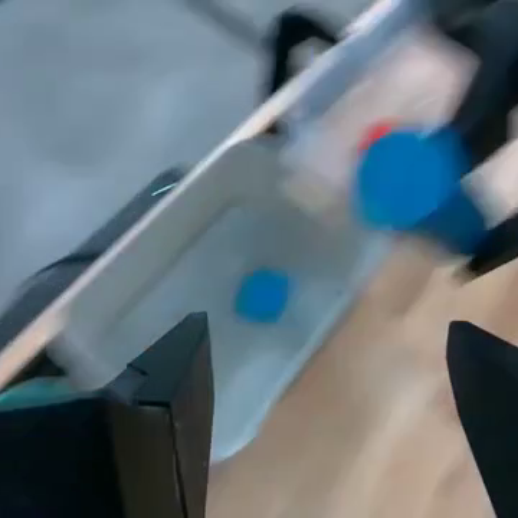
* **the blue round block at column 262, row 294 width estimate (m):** 0.04
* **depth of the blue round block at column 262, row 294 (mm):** 352
